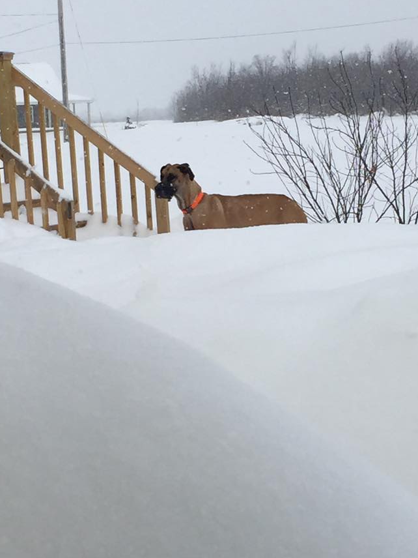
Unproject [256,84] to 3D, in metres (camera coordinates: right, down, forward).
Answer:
(2.24, -9.23, 31.21)

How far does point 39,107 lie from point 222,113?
28.2m

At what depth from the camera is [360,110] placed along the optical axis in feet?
31.4

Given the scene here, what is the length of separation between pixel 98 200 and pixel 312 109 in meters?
18.8

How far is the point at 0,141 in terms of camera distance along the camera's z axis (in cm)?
617

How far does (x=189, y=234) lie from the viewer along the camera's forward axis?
144 inches

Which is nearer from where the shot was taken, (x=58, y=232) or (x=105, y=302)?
(x=105, y=302)

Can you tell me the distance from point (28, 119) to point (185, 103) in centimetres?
3468

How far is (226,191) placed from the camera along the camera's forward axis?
13990mm

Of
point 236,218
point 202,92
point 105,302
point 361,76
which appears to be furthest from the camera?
point 202,92

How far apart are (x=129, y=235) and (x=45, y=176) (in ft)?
3.42

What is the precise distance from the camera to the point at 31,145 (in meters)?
6.77

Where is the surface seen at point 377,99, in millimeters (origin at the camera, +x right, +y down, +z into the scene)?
(1700, -1805, 6595)

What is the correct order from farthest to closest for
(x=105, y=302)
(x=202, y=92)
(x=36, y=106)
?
(x=202, y=92) > (x=36, y=106) > (x=105, y=302)

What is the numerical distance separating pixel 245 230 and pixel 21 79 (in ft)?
12.8

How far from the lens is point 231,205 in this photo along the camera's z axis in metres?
5.66

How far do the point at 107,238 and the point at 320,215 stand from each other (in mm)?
3208

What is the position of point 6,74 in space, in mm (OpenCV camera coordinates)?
(-1991, -2011, 6509)

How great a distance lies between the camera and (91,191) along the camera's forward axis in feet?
22.0

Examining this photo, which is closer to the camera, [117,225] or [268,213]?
[268,213]

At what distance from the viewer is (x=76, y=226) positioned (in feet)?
22.2

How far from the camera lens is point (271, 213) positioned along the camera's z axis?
564cm
